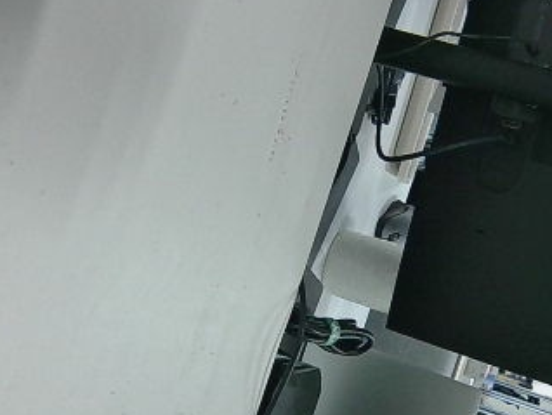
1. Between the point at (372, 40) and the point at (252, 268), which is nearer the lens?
the point at (252, 268)
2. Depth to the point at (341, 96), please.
around 55.7 centimetres
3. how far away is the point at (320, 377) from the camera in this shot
around 86.2 centimetres
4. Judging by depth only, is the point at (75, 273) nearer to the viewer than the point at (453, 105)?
yes
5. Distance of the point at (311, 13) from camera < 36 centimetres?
no
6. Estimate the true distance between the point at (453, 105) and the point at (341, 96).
around 25.9 centimetres
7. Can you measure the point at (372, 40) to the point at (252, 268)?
around 19.8 centimetres
